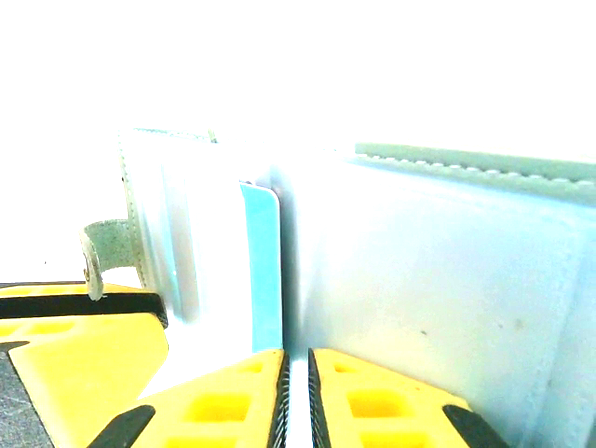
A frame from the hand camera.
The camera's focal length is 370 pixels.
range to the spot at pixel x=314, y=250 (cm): 8.3
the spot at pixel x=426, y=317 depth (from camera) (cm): 6.9
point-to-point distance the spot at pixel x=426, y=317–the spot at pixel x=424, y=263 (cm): 1.1
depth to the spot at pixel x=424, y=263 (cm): 6.7
